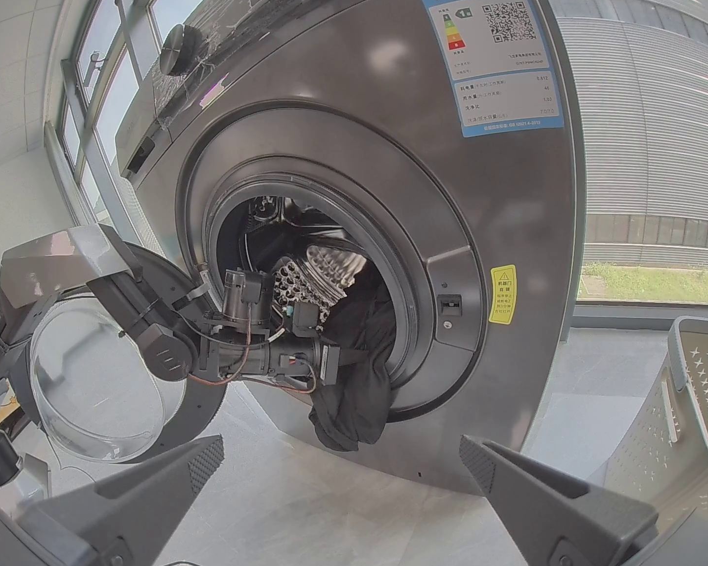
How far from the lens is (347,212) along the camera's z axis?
0.215 metres

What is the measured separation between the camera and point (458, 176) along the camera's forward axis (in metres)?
0.163

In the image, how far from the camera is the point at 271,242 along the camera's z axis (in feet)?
1.939

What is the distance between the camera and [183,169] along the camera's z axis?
0.270m

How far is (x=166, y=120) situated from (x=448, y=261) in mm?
348

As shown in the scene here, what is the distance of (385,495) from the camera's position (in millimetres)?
430

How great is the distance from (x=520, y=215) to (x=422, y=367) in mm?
187

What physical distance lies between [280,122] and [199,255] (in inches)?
10.45

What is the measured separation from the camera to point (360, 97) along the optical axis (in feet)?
0.526

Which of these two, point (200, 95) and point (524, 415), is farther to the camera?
point (524, 415)

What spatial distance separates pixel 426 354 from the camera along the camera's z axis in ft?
0.859

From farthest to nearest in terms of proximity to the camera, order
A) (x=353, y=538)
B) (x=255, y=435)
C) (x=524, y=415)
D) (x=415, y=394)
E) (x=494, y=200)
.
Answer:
(x=255, y=435)
(x=353, y=538)
(x=415, y=394)
(x=524, y=415)
(x=494, y=200)

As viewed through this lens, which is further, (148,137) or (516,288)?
(148,137)

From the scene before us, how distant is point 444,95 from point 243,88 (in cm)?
16.8

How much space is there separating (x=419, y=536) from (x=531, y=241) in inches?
21.02

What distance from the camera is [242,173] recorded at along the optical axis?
24.4 cm

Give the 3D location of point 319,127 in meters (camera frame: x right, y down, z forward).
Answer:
(-0.025, -0.124, 0.185)

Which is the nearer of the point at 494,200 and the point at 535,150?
the point at 535,150

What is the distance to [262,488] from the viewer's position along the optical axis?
0.488 metres

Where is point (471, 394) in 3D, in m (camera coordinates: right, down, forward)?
(0.131, 0.120, 0.252)

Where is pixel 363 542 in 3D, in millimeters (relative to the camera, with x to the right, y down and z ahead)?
(28, 503, 345)

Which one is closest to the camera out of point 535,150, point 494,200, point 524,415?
point 535,150

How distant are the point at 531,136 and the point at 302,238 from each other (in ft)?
1.818
